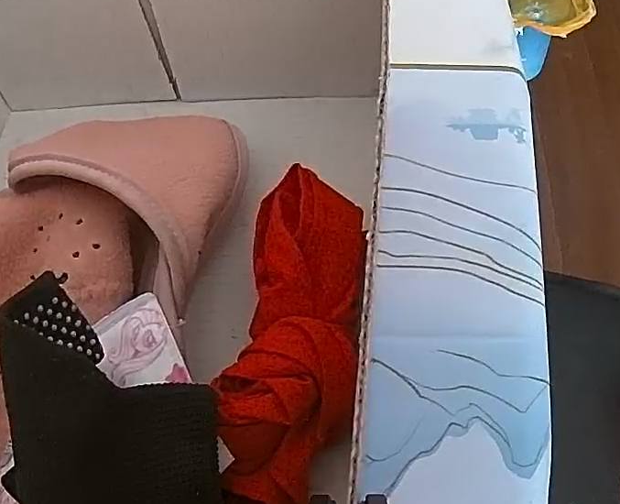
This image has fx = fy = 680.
The distance between the lens and the point at <185, 240> is 23.5 centimeters.
Between the point at <174, 341> and the point at <397, 268>, the one lying at greater depth is the point at <397, 268>.
Looking through the camera, the point at <433, 196> is about 30.2 centimeters away.
The point at <209, 67> appears at a camera distance of 31.7 centimeters.
